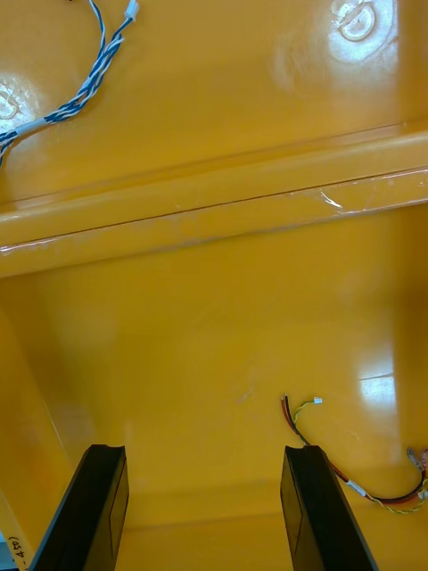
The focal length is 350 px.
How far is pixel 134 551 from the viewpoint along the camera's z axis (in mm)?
312

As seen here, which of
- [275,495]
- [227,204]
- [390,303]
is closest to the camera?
[227,204]

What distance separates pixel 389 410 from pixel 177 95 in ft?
0.901

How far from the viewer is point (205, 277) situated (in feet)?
0.795

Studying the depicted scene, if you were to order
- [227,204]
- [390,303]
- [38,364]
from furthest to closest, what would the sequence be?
[38,364] > [390,303] > [227,204]

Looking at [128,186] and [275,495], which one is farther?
[275,495]

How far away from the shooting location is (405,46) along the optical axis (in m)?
0.194

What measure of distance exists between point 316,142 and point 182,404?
211 mm

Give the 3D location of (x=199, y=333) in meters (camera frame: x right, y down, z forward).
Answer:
(-0.005, 0.035, 0.257)

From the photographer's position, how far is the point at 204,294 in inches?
9.71

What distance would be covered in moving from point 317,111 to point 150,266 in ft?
0.464

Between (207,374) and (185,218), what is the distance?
144 millimetres

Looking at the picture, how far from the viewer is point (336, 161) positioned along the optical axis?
15.5 centimetres

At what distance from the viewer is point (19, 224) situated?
168 mm

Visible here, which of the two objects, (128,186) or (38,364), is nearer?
(128,186)

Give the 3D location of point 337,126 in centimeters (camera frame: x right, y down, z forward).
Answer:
(7.8, -9.5, 20.8)

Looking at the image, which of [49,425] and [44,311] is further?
[49,425]

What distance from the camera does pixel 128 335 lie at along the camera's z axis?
0.849ft

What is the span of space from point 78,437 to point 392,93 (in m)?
0.335

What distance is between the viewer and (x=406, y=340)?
25.5cm

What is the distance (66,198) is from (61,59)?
0.303ft

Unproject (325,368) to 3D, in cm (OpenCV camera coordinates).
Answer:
(9.0, 6.3, 26.5)

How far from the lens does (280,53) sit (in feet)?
0.643
